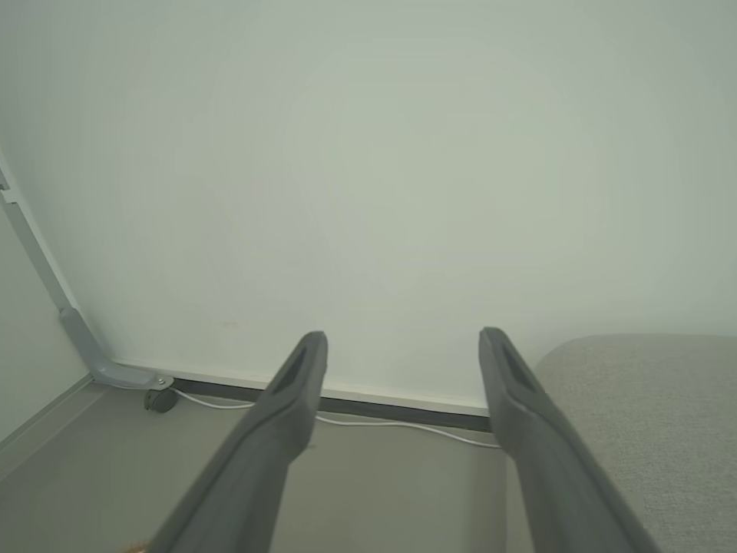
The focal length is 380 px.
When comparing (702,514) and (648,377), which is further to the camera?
(648,377)

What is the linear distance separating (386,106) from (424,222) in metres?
0.172

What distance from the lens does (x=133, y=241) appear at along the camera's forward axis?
0.781m

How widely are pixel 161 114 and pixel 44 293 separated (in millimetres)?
517

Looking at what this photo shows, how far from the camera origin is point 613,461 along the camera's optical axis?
0.283 metres

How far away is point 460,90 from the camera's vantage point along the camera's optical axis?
0.501 metres

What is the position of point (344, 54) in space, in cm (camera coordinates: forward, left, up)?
(52.2, 3.2, 29.3)

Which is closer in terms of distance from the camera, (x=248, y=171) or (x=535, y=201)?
(x=535, y=201)

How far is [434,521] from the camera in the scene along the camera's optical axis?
598 millimetres

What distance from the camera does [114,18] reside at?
1.919ft

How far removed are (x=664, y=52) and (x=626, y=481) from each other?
468mm

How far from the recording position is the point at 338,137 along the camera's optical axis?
57.4 centimetres

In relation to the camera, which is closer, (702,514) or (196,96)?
(702,514)

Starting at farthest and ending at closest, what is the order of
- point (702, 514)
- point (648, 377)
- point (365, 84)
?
point (365, 84) > point (648, 377) > point (702, 514)

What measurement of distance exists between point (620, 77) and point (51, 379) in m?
1.188

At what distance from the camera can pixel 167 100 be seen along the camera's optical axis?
2.046 feet

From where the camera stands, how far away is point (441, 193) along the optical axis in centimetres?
56.9

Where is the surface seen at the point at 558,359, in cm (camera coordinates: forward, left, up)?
(44.3, -23.4, -10.1)

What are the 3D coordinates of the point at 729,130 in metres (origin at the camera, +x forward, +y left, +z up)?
(0.429, -0.441, 0.181)

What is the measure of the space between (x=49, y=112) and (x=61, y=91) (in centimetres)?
5.3

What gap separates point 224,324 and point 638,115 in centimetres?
80.3

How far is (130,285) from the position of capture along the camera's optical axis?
843 mm

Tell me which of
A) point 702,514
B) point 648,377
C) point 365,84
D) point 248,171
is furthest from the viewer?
point 248,171
